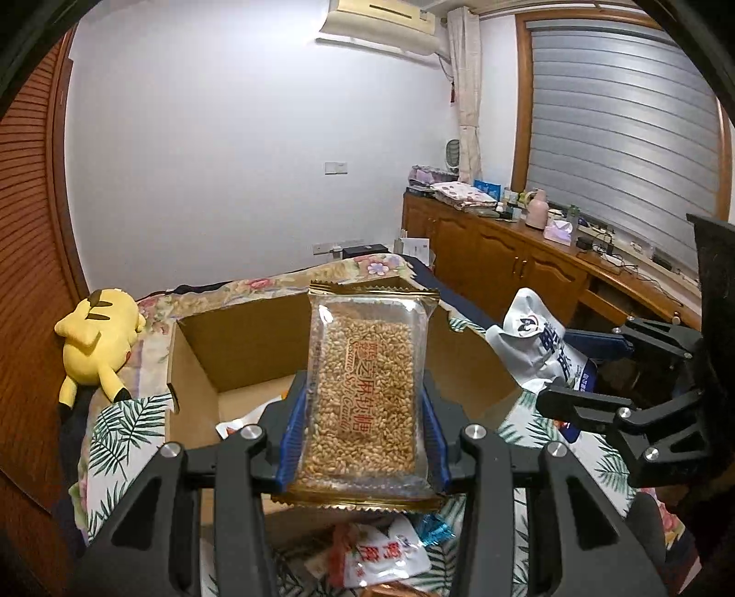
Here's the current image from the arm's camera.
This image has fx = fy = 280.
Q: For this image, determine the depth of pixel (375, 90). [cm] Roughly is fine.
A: 162 cm
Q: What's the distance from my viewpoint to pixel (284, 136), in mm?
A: 1548 mm
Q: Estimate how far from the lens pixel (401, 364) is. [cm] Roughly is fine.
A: 11 cm
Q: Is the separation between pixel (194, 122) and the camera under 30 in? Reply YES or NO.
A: NO
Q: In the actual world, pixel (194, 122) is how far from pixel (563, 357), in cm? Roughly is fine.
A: 195 cm
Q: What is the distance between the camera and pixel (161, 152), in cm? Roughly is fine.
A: 120 cm
